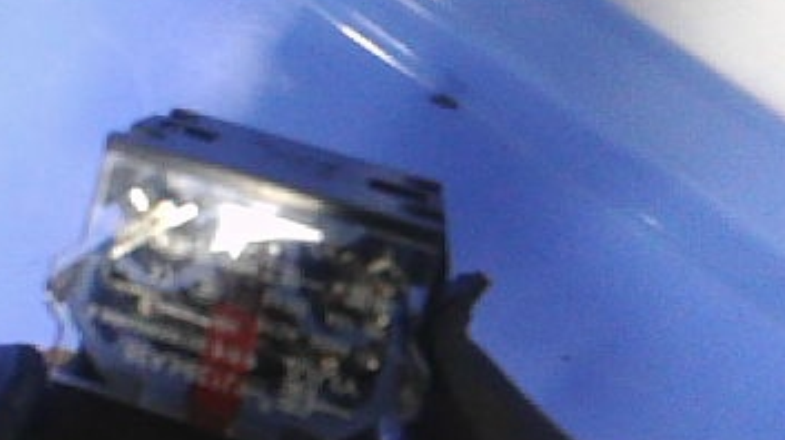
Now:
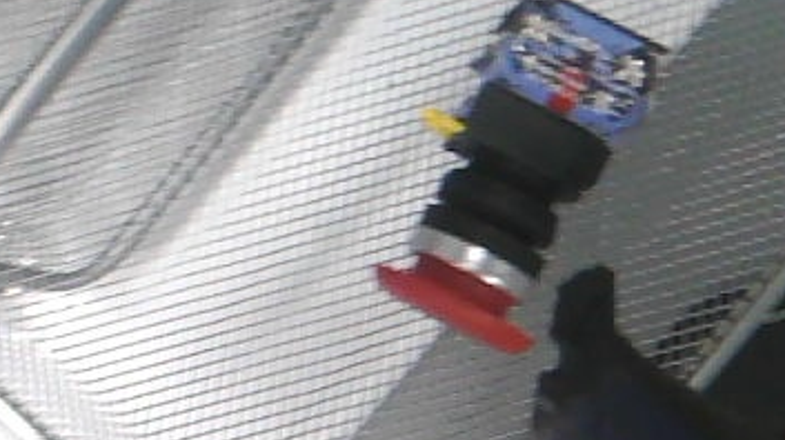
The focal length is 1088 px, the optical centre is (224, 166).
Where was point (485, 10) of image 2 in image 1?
out of view
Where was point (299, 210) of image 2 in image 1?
out of view
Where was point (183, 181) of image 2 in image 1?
out of view
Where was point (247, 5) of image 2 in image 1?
out of view
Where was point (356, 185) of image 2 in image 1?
out of view
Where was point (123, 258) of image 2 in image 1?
out of view
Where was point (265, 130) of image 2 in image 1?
out of view
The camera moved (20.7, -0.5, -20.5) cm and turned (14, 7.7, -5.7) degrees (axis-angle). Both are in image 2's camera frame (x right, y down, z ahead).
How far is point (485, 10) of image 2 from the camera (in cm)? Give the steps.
Same point in image 1: out of view, so can't triangulate
Estimated depth ≈ 36.3 cm
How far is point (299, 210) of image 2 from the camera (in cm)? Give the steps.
Same point in image 1: out of view, so can't triangulate
Estimated depth ≈ 36.7 cm
